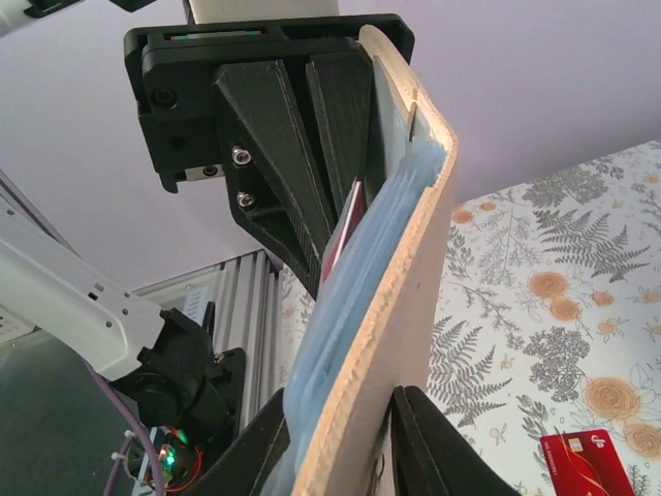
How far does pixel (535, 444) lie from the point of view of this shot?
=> 37 centimetres
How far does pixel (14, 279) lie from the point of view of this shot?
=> 34 centimetres
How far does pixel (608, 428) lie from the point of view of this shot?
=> 36 centimetres
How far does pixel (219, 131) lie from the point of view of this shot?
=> 15 centimetres
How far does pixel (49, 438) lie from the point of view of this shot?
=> 58 centimetres
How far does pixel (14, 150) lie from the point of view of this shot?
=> 62 centimetres
